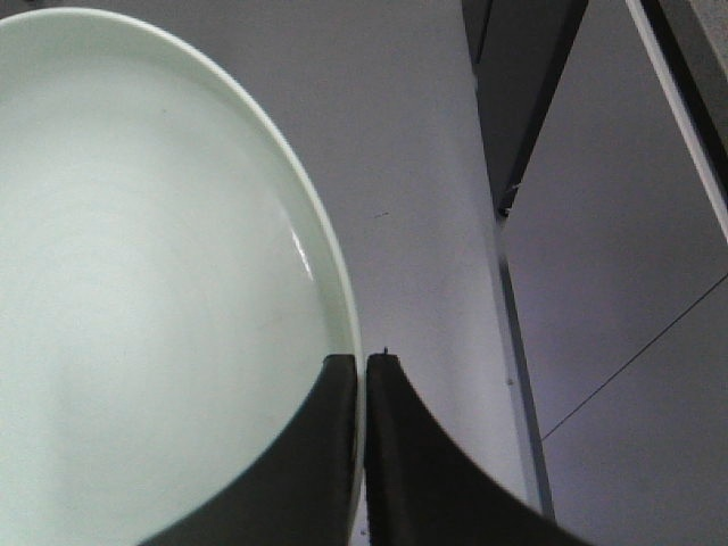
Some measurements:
Q1. What's the camera depth reading for point 722,356? In centimeters, please. Reply in plain English.
A1. About 49.2 centimeters from the camera.

Q2. What depth does the camera see point 35,44 at? In centimeters, please. Reply in plain English.
A2. 14.3 centimeters from the camera.

Q3. Tell me which of point 196,456 and point 650,224 is more distant from the lens. Reply in plain English.
A3. Point 650,224, I'd say.

Q4. Tell me the distance from the camera to point 669,141. In centimeters, please. Reply in plain English.
A4. That's 57.0 centimeters.

Q5. What distance separates point 528,222 from the camera? In centimeters, please. Reply in plain English.
A5. Point 528,222 sits about 105.6 centimeters away.

Q6. What distance separates point 112,521 from the camera? In centimeters, please. Reply in plain English.
A6. Roughly 14.2 centimeters from the viewpoint.

Q7. I'm wondering how far point 650,224 is from point 196,456. In centimeters, please. Reply in plain English.
A7. 61.8 centimeters or so.

